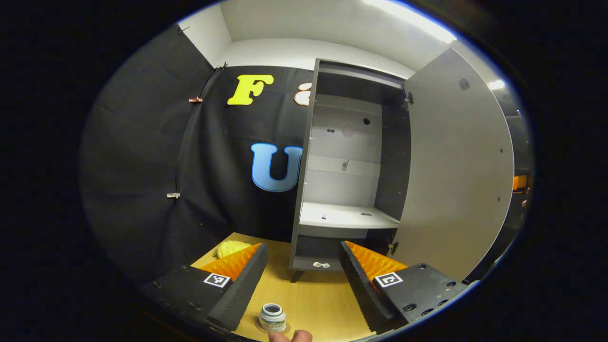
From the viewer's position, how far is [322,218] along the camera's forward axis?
0.457 metres

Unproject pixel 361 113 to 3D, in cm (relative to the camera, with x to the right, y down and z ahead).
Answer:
(30.0, -34.4, 68.2)

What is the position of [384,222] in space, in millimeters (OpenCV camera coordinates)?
(280, 189, 437)

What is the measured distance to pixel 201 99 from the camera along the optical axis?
2.367 feet

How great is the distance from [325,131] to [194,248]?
120.7 cm

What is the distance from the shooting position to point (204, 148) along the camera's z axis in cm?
76.8

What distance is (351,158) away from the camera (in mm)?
685

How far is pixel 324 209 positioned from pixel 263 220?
437 mm

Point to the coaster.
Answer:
(260, 327)

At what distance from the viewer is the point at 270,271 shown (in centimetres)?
50.2

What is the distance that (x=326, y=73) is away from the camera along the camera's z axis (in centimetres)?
41.7

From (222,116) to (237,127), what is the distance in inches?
5.81

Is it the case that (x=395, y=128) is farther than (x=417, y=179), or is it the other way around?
(x=395, y=128)

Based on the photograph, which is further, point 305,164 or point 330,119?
point 330,119

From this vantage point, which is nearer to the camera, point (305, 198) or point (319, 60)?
point (319, 60)

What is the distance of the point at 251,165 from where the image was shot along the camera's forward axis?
0.821m

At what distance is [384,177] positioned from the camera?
0.610 metres

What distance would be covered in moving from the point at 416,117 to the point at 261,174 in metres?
0.791
